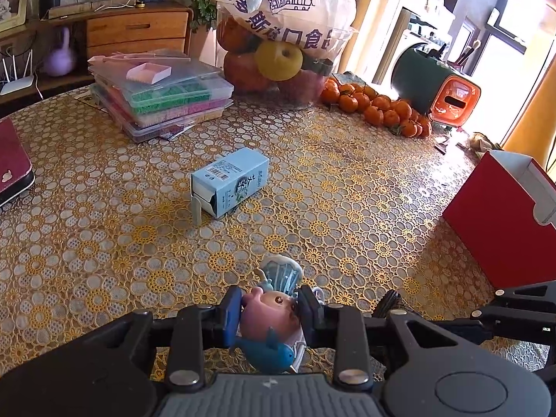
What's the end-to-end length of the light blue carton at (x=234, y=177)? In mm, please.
80
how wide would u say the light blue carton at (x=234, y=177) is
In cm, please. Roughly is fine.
4
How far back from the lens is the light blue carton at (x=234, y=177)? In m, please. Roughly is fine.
0.24
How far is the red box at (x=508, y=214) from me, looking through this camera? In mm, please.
241
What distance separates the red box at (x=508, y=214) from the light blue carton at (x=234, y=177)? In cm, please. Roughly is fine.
30
